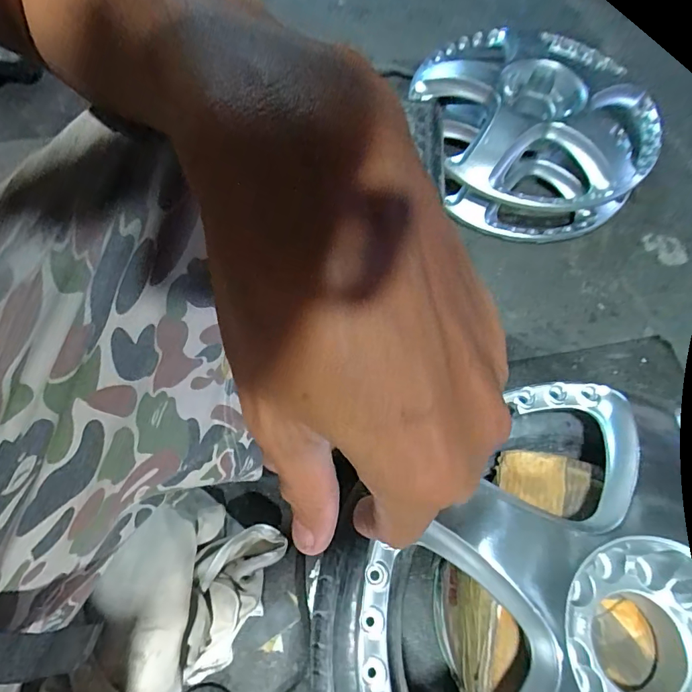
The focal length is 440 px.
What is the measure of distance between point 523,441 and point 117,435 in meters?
0.41

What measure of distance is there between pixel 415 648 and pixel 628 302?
2.037 ft

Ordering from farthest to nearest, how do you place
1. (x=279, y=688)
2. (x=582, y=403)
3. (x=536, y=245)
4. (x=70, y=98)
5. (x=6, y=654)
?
1. (x=70, y=98)
2. (x=536, y=245)
3. (x=279, y=688)
4. (x=582, y=403)
5. (x=6, y=654)

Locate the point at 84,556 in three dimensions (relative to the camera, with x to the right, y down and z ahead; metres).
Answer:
(-0.146, 0.118, 0.245)

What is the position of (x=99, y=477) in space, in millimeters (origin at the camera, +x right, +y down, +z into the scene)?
(-126, 67, 224)

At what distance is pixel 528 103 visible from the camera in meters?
0.78

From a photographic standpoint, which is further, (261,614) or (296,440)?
(261,614)

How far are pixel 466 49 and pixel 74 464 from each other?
91.2cm

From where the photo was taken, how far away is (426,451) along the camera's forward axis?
0.11m

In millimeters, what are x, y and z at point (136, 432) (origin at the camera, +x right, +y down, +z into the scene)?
(-114, 47, 239)

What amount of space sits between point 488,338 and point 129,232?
0.17 metres

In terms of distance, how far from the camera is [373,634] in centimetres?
34.7

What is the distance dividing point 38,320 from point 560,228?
799 mm

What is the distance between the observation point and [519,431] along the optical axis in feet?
1.60

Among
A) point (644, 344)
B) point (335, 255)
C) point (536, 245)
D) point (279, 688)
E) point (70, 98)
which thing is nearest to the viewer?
point (335, 255)

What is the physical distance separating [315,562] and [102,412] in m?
0.45

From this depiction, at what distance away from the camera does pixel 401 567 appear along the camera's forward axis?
451mm

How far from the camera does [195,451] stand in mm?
295

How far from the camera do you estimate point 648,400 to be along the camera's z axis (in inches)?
17.97

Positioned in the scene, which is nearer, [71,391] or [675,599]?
[71,391]

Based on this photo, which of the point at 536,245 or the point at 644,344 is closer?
the point at 644,344

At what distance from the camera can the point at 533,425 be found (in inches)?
19.32

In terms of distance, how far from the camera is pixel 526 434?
0.49 metres
